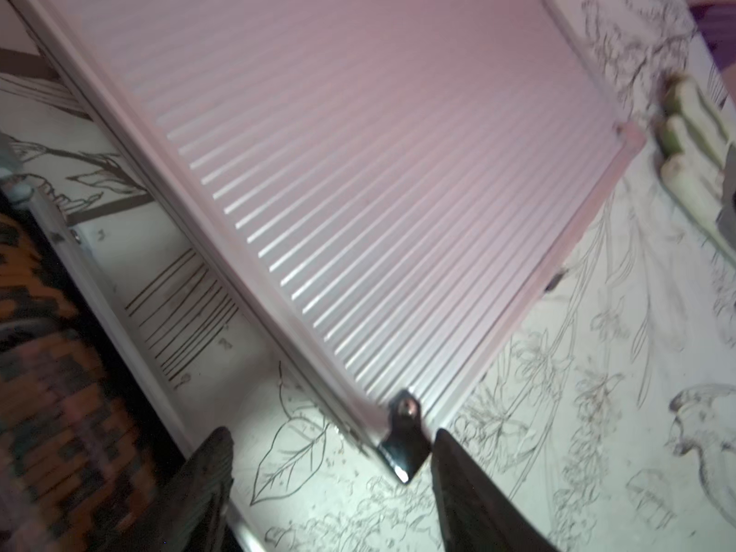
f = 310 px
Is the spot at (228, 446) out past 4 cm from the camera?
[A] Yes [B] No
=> [A] Yes
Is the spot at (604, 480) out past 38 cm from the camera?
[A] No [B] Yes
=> [A] No
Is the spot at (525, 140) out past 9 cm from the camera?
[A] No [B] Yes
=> [B] Yes
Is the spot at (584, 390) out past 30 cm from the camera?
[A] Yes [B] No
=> [B] No
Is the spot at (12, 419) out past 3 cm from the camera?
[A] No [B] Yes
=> [B] Yes
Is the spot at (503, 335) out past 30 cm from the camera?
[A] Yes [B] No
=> [B] No
